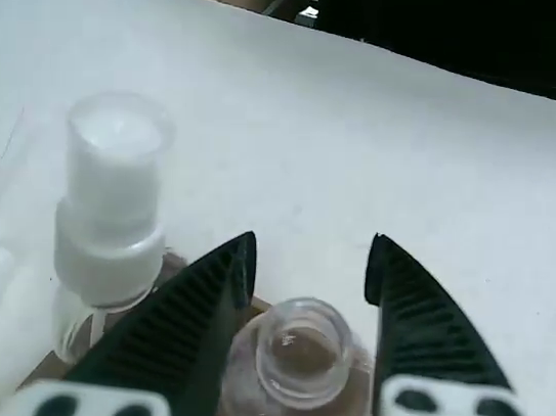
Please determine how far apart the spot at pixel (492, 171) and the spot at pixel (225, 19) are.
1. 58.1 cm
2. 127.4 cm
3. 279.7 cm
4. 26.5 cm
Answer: 4
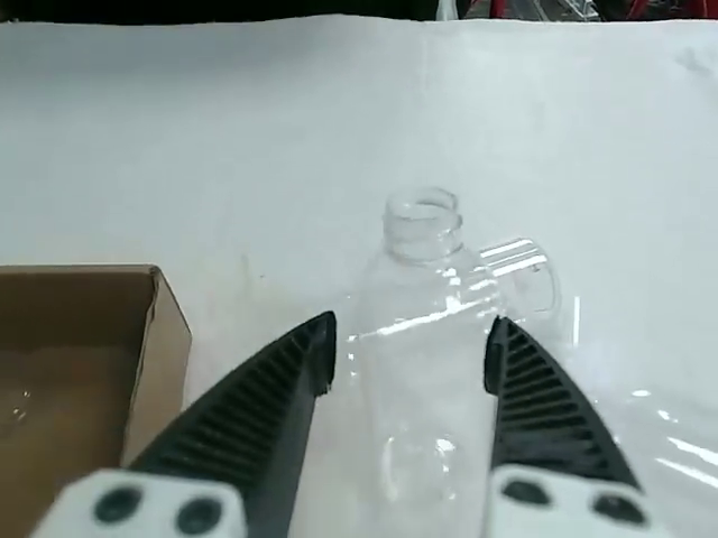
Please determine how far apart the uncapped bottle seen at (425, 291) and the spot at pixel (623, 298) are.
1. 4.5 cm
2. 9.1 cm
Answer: 2
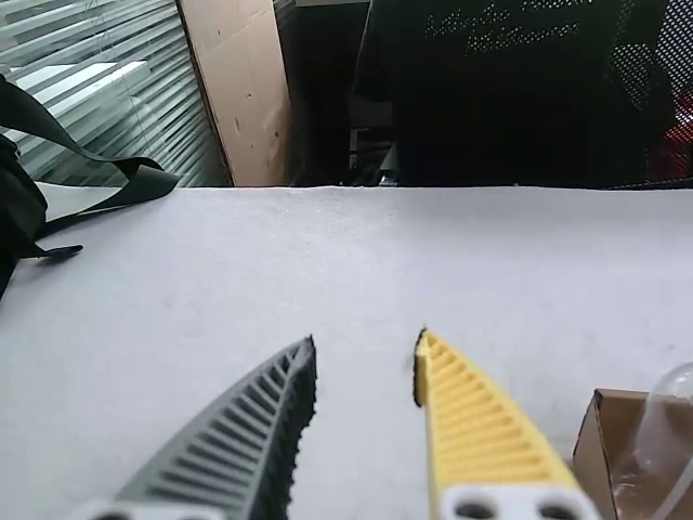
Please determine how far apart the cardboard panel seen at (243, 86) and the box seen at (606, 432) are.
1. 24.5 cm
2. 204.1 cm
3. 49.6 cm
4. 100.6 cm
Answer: 4
